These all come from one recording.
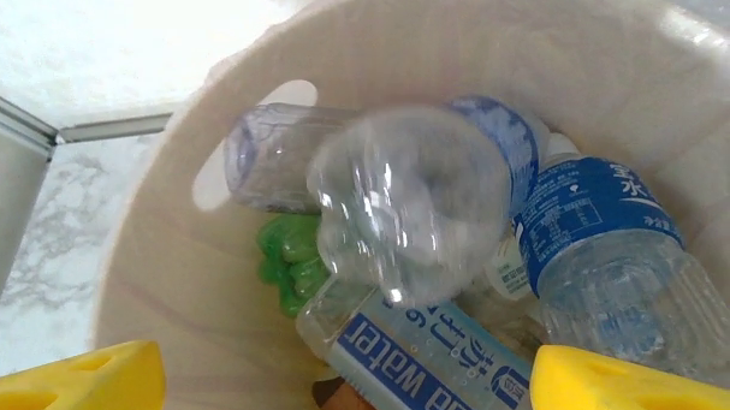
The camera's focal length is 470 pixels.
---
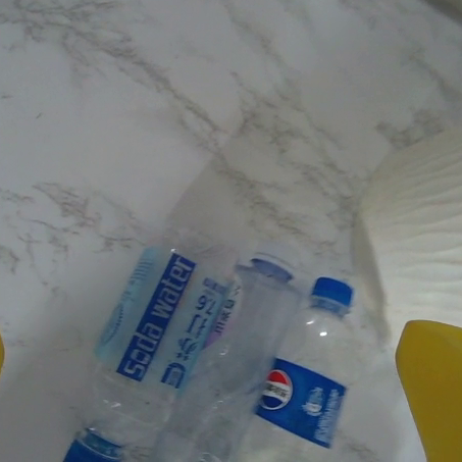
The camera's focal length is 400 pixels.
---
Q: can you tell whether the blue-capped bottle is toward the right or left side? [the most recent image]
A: left
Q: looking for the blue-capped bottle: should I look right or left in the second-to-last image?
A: right
